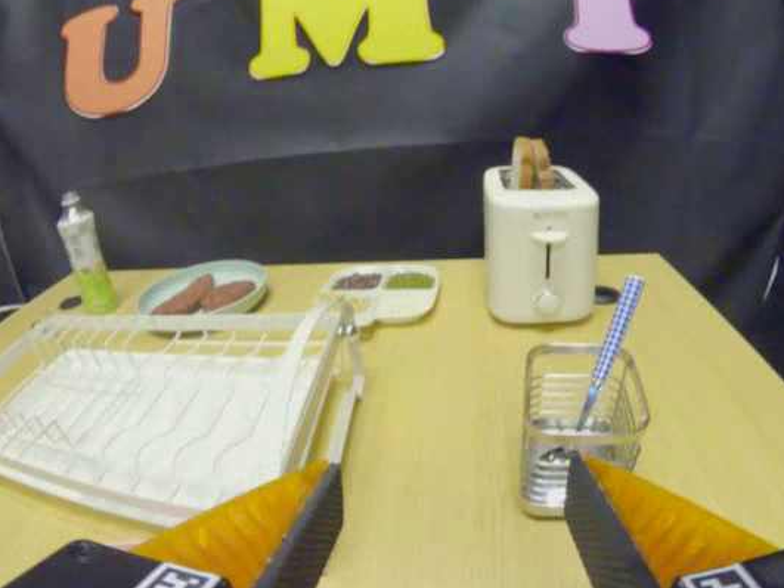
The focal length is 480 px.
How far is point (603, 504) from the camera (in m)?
0.109
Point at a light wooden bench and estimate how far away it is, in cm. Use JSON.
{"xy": [448, 569], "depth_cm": 24.9}
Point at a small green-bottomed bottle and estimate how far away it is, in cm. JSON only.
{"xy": [87, 253], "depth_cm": 54.4}
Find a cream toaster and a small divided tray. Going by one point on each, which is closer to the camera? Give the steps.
Cream toaster: at (539, 244), depth ≈ 49.7 cm
Small divided tray: at (386, 293), depth ≈ 64.0 cm
Depths: 49.7 < 64.0
Closer to the camera: cream toaster
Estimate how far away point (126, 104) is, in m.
0.687
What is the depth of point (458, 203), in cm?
81.9
